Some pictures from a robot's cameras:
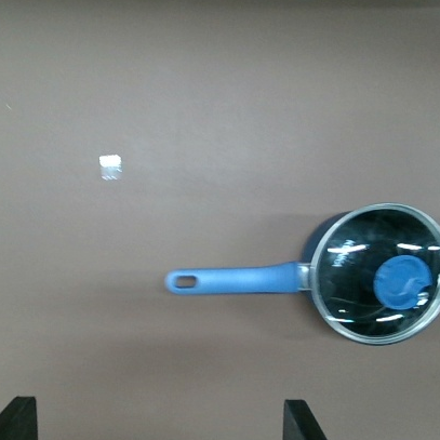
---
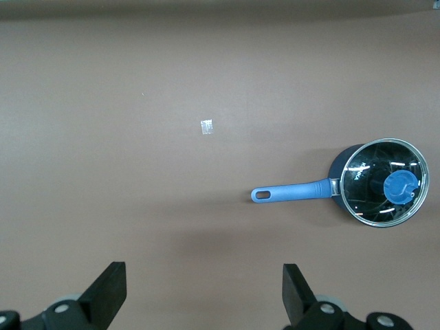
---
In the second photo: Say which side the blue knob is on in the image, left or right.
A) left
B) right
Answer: B)
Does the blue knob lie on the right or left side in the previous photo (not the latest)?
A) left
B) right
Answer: B)
